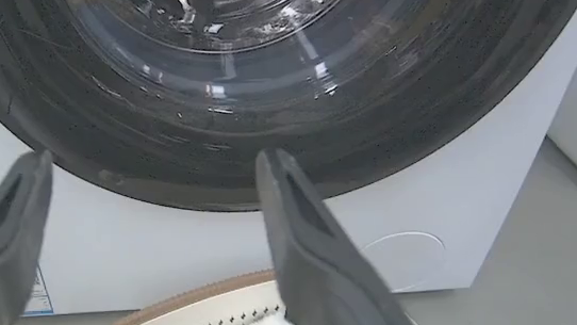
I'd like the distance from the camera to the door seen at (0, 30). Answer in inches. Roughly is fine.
14 inches
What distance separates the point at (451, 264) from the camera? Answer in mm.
691 millimetres
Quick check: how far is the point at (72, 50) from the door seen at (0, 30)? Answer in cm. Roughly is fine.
6 centimetres
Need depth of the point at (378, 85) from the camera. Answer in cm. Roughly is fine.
47 centimetres
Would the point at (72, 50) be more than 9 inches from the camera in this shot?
yep
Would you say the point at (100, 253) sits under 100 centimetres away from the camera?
yep
